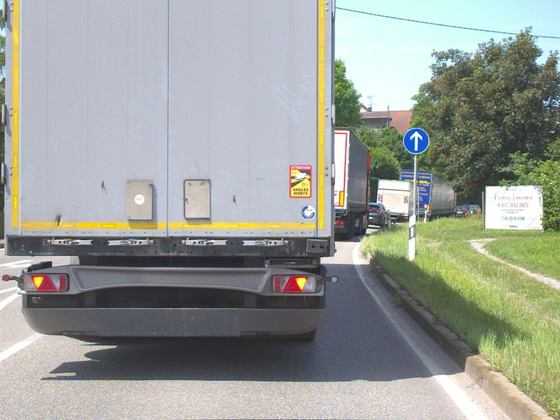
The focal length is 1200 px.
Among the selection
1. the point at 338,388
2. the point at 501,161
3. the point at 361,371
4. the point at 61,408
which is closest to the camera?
the point at 61,408

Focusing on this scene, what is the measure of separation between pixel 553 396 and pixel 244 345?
4375 millimetres

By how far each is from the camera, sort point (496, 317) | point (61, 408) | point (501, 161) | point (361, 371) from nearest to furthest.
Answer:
1. point (61, 408)
2. point (361, 371)
3. point (496, 317)
4. point (501, 161)

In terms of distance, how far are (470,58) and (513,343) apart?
5202 cm

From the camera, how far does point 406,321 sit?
14.3m

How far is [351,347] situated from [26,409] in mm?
4112

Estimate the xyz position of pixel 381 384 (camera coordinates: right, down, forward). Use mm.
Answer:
(800, 1365, 9435)

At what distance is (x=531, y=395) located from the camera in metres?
8.10

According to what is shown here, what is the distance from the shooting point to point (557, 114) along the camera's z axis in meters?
51.8

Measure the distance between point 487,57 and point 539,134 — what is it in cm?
505

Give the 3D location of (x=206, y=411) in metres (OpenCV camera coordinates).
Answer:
(-0.51, 1.39, 8.33)

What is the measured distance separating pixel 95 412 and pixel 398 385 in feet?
7.94

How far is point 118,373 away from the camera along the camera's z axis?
32.2 feet

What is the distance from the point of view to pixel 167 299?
10296 millimetres

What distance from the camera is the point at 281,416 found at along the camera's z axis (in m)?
8.05

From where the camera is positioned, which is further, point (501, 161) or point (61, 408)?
point (501, 161)

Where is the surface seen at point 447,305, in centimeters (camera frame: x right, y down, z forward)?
(194, 110, 1396)

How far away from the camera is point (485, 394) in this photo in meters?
9.01

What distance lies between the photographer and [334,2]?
909 centimetres

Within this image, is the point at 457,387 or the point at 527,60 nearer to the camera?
the point at 457,387

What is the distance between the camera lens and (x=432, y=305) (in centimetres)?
1445

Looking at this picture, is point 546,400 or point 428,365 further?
point 428,365

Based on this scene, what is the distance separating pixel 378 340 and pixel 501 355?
293 cm
